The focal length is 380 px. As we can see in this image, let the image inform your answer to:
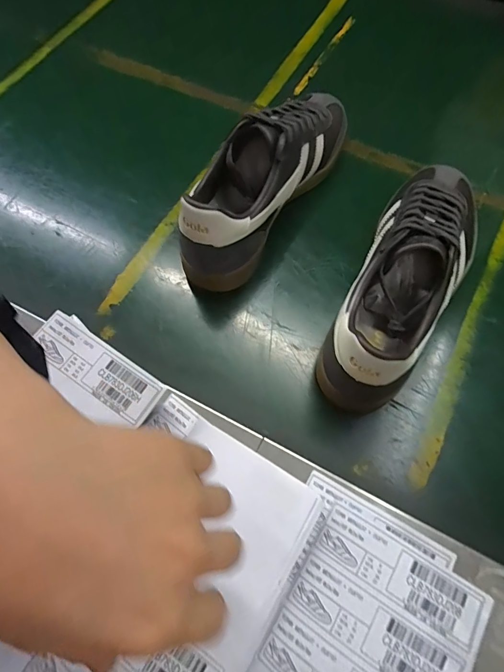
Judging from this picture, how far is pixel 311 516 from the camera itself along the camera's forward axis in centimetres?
27.2

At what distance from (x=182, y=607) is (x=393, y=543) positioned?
198 millimetres

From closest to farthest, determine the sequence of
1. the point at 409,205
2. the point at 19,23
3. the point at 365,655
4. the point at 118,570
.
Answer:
the point at 118,570 < the point at 365,655 < the point at 409,205 < the point at 19,23

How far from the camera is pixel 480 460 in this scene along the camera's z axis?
2.914 ft

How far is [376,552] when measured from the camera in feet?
0.90

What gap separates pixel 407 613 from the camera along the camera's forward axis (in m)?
0.26

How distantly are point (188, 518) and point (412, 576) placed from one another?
0.688 ft

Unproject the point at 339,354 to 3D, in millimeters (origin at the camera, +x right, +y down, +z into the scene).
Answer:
(69, 15, 300)

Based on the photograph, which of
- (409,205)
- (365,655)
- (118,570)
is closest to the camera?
(118,570)

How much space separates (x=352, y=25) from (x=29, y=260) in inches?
27.57

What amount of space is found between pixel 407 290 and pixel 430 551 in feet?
0.68

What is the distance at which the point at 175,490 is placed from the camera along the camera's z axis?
0.470 ft

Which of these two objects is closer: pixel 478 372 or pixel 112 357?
pixel 112 357

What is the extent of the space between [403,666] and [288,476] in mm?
136

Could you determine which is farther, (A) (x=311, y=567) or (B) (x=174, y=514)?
(A) (x=311, y=567)

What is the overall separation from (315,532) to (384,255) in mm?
228

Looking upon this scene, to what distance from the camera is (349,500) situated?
11.85 inches

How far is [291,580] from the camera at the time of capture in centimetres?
28.1

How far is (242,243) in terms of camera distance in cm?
35.2

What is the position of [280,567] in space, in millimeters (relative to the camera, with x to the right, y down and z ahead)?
(20, 160, 262)

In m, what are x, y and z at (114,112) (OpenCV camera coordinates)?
(-0.207, -0.335, 0.568)

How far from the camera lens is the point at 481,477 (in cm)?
87.6

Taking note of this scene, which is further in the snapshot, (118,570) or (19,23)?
(19,23)
